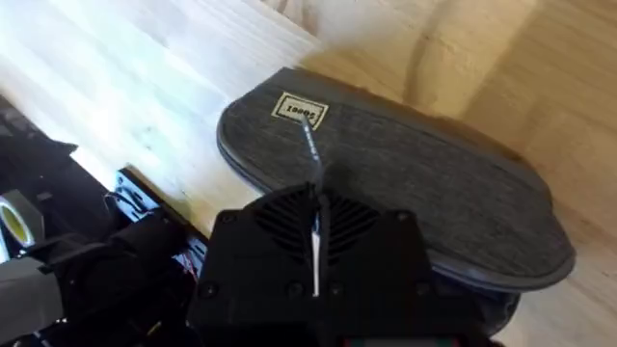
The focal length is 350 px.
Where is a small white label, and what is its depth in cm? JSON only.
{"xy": [294, 107], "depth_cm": 25.0}
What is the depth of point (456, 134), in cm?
24.6
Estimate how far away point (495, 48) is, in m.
0.214
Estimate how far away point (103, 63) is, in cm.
40.4
